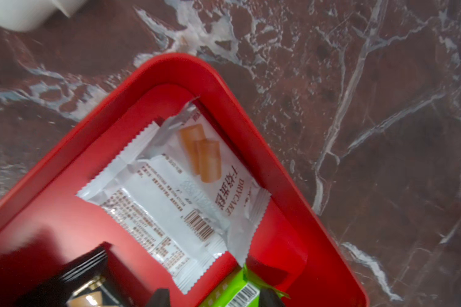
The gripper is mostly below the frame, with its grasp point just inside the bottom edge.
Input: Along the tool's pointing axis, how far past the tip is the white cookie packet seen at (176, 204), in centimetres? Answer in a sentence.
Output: In the pointing direction, the distance still to close between the jaws and the white cookie packet seen at (176, 204) is 4 centimetres.
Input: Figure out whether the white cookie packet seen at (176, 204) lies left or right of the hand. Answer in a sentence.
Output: The white cookie packet seen at (176, 204) lies to the gripper's left.
